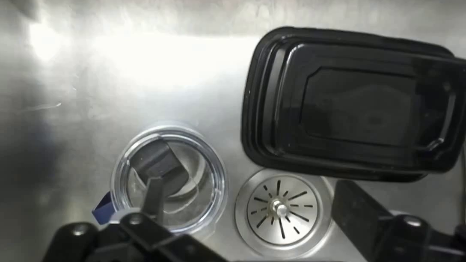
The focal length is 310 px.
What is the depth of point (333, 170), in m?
0.350
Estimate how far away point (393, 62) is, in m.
0.296
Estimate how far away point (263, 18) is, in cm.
33.0
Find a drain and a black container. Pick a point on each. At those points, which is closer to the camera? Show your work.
Drain: pixel (284, 200), depth ≈ 36.9 cm
Black container: pixel (354, 106), depth ≈ 29.8 cm
Depths: 29.8 < 36.9
Answer: black container
